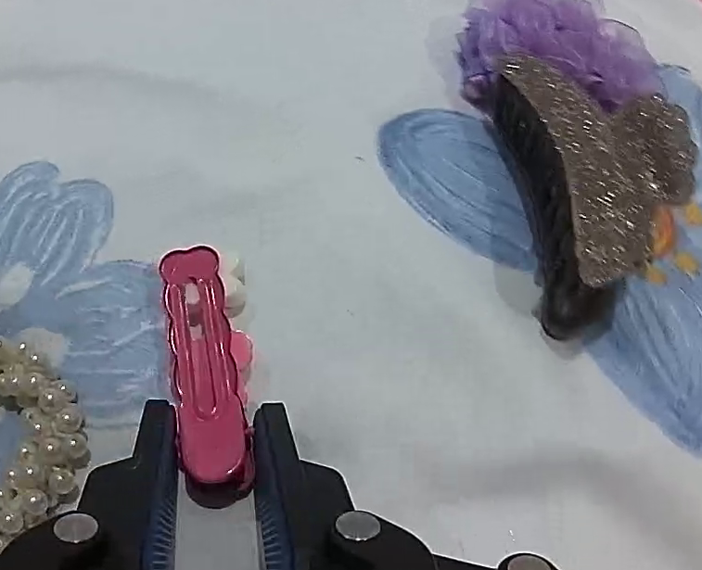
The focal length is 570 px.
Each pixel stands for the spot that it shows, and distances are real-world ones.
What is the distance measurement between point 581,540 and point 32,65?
235mm

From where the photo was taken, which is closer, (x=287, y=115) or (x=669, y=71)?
(x=287, y=115)

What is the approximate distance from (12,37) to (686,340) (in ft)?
0.880

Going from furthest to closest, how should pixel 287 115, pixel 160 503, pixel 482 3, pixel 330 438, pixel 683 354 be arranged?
pixel 482 3, pixel 287 115, pixel 683 354, pixel 330 438, pixel 160 503

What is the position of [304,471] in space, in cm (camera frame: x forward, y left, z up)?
(9.9, 0.7, -3.3)

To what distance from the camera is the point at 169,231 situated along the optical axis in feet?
0.492

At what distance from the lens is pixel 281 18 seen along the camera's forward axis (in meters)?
0.204

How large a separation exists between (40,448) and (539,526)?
0.117 meters

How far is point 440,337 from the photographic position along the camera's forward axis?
14.3cm

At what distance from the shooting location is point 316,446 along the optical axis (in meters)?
0.127

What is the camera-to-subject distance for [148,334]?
135 millimetres

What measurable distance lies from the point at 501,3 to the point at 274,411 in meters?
0.174

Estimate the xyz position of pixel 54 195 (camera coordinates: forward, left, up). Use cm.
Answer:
(15.1, 8.7, 2.7)

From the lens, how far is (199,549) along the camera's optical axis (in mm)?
111

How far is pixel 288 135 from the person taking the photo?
17.1 cm

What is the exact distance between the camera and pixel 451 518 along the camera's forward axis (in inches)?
4.79

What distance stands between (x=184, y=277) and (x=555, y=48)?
147 mm

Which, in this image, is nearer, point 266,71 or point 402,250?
point 402,250

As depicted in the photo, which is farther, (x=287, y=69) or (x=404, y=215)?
(x=287, y=69)

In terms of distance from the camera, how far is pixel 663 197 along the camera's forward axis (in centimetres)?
14.2

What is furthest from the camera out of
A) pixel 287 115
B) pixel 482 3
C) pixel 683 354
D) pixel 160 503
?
pixel 482 3

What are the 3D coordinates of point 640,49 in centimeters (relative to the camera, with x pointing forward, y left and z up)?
(18.3, -11.4, 8.4)

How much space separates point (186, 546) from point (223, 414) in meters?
0.030
